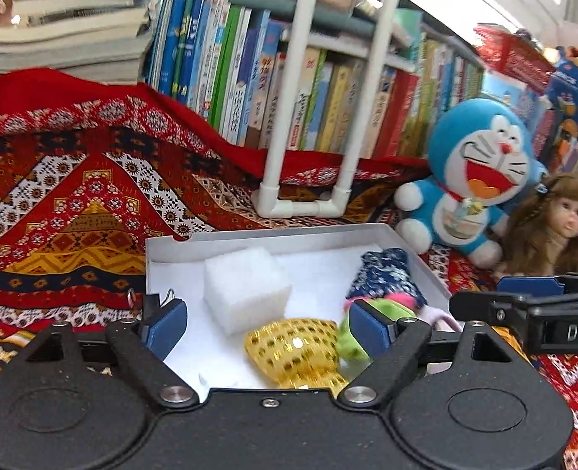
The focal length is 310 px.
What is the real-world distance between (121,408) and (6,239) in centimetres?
34.3

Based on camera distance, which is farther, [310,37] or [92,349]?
[310,37]

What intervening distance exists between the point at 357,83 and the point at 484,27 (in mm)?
423

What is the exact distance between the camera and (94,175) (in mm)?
281

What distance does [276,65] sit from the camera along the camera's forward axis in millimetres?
333

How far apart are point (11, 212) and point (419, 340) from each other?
0.390 m

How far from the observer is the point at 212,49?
285 millimetres

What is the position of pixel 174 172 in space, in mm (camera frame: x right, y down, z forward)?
(-129, -71, 334)

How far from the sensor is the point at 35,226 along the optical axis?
0.260 m

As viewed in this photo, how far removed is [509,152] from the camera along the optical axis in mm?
326

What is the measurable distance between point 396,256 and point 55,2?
479 mm

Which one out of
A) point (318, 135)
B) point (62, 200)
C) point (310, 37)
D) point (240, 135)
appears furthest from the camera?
point (318, 135)

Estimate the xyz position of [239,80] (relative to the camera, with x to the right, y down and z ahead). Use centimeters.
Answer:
(-5.5, -17.9, 32.9)

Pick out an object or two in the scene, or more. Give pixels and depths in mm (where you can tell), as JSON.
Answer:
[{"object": "white foam cube", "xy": [245, 295], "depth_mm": 238}, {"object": "gold sequinned pouch", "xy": [297, 352], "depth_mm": 217}, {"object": "green scrunchie", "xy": [352, 341]}, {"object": "brown-haired doll", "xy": [557, 232]}, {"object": "Doraemon plush", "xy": [477, 174], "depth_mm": 352}, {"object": "blue floral pouch", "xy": [387, 274], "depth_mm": 312}]

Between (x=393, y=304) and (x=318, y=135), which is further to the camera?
(x=318, y=135)

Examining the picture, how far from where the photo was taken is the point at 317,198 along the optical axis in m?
0.453

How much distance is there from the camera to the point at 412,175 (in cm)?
44.6

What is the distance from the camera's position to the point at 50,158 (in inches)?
9.86
